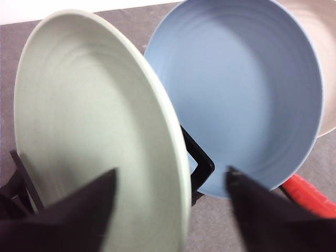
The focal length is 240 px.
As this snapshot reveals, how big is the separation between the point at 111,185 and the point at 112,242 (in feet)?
0.274

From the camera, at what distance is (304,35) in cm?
17.4

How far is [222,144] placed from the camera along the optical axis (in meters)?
0.262

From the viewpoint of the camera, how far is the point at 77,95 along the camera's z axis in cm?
19.4

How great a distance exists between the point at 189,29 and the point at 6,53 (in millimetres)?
309

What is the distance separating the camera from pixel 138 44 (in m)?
0.479

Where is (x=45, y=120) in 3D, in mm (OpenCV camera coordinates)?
(-117, -5, 222)

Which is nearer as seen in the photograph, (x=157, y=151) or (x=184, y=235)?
(x=184, y=235)

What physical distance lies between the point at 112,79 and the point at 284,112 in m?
0.145

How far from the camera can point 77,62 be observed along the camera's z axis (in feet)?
0.598

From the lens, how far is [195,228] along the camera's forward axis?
27.4 cm

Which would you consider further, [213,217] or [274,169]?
[213,217]

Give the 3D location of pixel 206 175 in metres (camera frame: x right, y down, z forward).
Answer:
(0.035, 0.049, 0.239)

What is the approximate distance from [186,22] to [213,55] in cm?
4.7

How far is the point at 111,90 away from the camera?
0.558 feet

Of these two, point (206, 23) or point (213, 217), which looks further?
point (213, 217)

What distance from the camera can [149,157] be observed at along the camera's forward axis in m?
0.149
